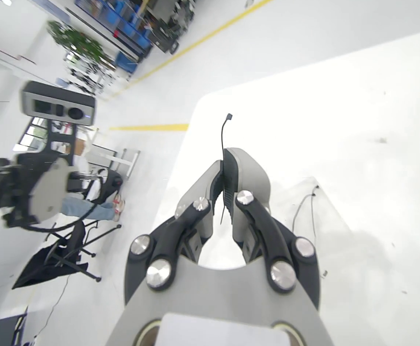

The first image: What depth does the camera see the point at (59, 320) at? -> about 8.7 feet
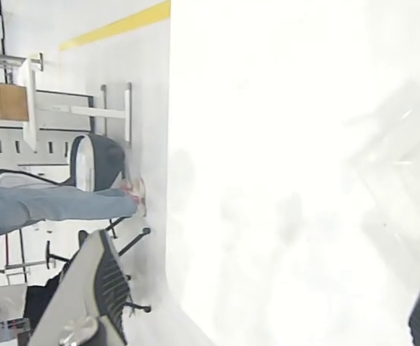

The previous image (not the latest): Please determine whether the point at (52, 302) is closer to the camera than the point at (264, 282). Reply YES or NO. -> NO
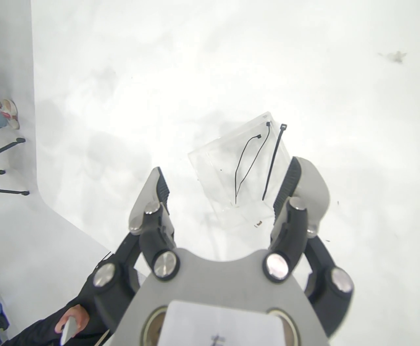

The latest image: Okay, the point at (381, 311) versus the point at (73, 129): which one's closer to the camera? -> the point at (381, 311)
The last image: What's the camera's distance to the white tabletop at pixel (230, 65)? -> about 0.5 feet
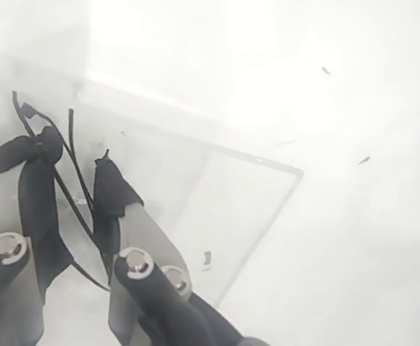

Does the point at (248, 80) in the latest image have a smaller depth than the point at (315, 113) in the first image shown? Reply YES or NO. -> YES
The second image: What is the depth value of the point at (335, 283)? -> about 0.8 feet
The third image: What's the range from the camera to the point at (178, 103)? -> about 0.6 feet
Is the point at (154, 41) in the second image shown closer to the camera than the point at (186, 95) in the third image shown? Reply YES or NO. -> NO
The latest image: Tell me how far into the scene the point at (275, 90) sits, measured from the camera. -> about 0.5 feet
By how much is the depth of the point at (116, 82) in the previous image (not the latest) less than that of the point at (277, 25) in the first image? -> 3.7 feet
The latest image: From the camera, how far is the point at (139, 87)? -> about 0.4 feet
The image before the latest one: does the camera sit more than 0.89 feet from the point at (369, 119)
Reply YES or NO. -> NO
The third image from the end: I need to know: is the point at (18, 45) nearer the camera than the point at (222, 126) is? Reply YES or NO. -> NO
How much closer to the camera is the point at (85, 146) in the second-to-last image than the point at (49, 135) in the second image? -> 10.3 feet
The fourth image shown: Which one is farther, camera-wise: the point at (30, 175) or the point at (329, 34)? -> the point at (329, 34)
